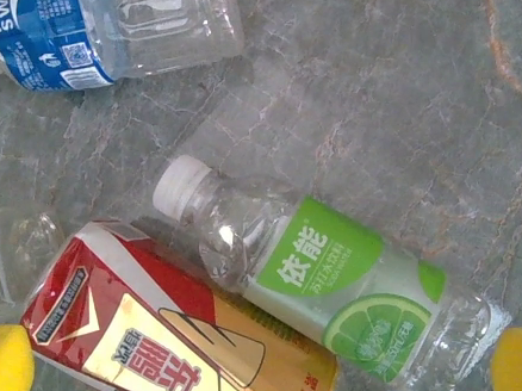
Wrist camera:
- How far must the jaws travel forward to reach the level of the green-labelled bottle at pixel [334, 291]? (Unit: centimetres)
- 9.0 cm
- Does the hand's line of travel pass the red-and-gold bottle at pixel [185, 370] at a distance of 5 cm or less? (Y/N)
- N
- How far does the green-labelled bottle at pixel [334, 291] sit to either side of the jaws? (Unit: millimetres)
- right 31 mm
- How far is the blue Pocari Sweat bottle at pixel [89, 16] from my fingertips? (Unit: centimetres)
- 19.2 cm
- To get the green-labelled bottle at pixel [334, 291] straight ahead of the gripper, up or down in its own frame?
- down
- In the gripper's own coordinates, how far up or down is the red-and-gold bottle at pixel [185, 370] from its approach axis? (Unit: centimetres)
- down 8.8 cm
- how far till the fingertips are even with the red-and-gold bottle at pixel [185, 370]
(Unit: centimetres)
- 7.2 cm
